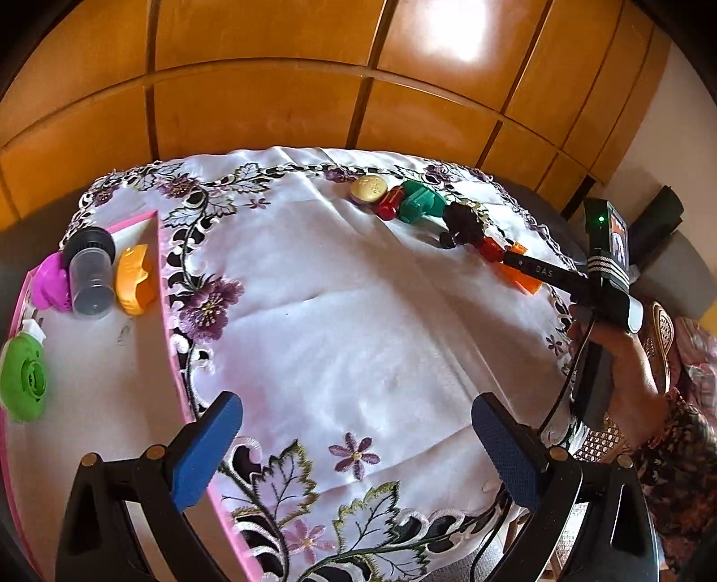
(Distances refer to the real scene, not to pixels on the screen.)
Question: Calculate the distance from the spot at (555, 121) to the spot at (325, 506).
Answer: Roughly 106.4 centimeters.

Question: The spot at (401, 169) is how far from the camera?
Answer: Roughly 42.9 centimeters.

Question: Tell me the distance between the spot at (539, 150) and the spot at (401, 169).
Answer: Roughly 63.2 centimeters.

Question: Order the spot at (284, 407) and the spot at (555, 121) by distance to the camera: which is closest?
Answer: The spot at (284, 407).

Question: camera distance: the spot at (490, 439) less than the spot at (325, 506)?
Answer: Yes.

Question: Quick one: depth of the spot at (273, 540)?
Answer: Roughly 11.1 centimeters.

